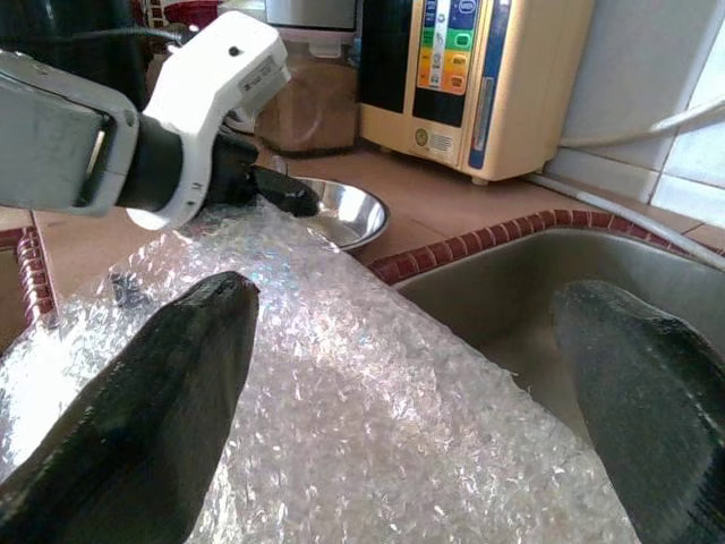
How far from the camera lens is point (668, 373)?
65 millimetres

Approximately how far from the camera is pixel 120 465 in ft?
0.175

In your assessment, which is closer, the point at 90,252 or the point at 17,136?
the point at 17,136

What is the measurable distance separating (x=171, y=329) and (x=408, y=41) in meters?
0.497

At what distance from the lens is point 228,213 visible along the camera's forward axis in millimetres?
246

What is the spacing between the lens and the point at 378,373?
18.7 centimetres

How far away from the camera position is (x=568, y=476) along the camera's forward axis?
0.154m

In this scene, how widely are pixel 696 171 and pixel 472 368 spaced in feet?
1.388

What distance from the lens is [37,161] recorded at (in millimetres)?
175

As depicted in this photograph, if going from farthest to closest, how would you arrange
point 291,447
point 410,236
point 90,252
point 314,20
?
point 314,20 > point 410,236 > point 90,252 > point 291,447

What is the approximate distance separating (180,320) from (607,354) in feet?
0.243

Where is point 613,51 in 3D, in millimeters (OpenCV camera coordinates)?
(273, -234, 487)

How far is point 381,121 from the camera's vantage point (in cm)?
55.4

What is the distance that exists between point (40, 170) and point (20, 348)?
0.094 m

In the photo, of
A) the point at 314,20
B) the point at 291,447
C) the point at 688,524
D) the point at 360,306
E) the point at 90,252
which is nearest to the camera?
the point at 688,524

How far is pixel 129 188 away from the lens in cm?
20.8

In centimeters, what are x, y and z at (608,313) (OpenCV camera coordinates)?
(4.4, 0.8, 8.1)

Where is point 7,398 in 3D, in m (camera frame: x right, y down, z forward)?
(-0.159, 0.059, 0.201)

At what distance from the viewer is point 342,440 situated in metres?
0.166

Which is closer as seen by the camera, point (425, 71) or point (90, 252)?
point (90, 252)

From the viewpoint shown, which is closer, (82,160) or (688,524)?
(688,524)

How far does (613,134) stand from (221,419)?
0.554m

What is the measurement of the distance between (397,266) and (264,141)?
13.18 inches
